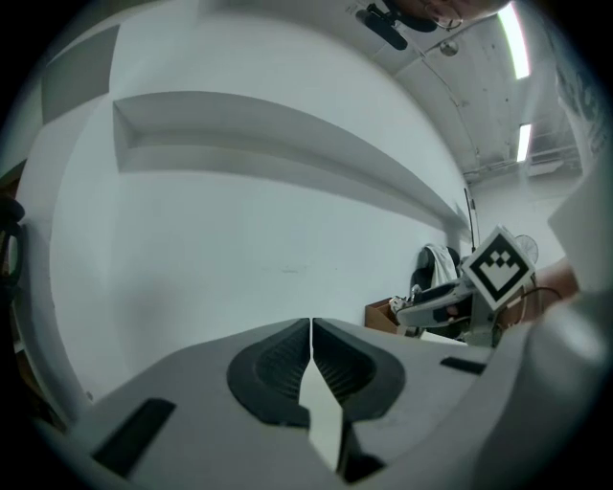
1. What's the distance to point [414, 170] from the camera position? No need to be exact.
About 57cm
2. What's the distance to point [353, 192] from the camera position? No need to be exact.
About 59cm
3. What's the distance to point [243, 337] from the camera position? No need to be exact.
About 7cm
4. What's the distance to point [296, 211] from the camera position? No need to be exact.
About 47cm
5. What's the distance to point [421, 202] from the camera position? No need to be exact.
About 90cm
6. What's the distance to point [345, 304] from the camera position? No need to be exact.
About 54cm
